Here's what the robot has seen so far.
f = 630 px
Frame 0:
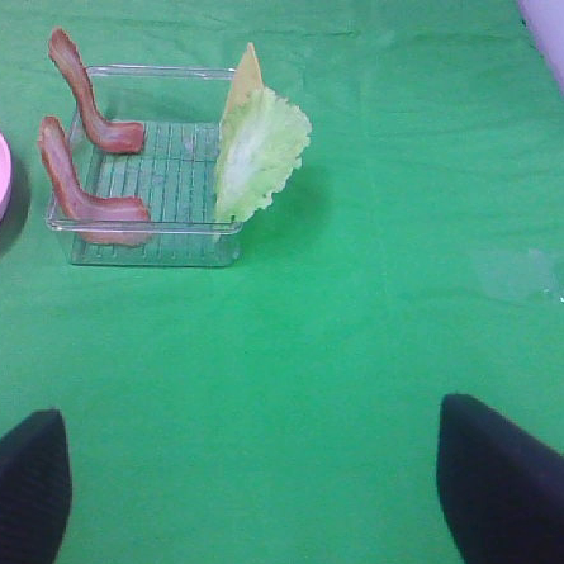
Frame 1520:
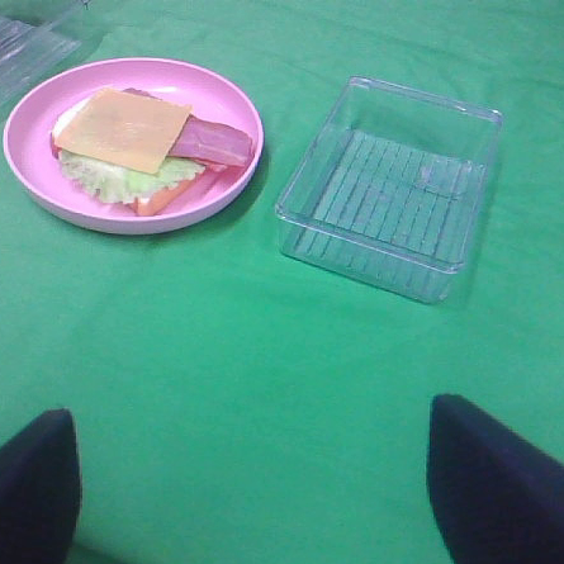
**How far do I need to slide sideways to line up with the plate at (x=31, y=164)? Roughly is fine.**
16 cm to the left, roughly.

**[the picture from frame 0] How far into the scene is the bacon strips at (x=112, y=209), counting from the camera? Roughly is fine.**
47 cm from the camera.

